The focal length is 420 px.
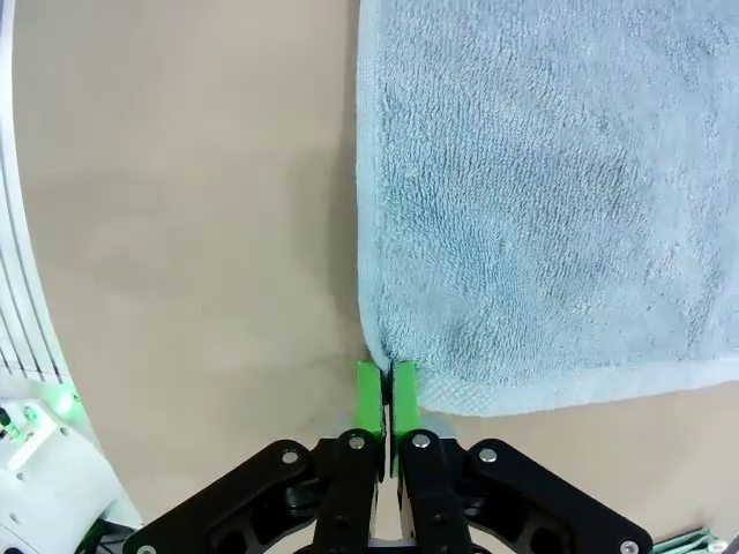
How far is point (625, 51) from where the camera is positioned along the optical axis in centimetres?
11.2

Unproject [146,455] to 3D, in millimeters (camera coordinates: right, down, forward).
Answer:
(-120, 89, 187)

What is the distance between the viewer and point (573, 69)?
0.381 ft

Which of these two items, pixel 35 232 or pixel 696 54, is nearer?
pixel 696 54

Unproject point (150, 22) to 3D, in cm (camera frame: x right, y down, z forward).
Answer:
(-7.5, -9.0, 10.8)

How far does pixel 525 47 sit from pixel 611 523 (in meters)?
0.135

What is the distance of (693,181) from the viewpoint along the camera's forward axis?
13.0cm

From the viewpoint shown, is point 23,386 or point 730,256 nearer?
point 730,256

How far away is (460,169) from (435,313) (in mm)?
51

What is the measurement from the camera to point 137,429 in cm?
17.9

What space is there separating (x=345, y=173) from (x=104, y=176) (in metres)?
0.091

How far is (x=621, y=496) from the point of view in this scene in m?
0.208

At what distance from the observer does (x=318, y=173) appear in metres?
0.132

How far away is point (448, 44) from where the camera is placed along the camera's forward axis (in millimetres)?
114

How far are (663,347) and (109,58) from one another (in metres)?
0.260

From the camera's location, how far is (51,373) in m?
0.333

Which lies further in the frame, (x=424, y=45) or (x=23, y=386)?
(x=23, y=386)

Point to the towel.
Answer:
(554, 172)
